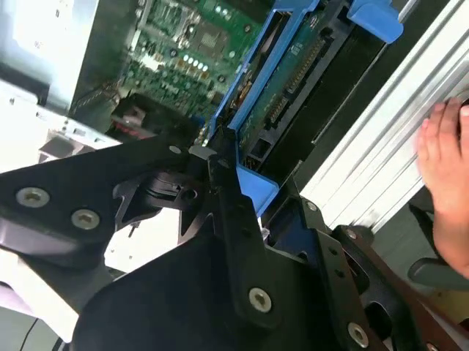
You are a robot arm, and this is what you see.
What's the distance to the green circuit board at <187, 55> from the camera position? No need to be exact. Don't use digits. Four hundred one millimetres
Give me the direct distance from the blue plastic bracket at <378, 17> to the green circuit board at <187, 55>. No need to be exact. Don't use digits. Three hundred thirty-eight millimetres
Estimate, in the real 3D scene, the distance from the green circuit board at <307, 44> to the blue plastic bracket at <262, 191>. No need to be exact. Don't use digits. Sixty-three millimetres
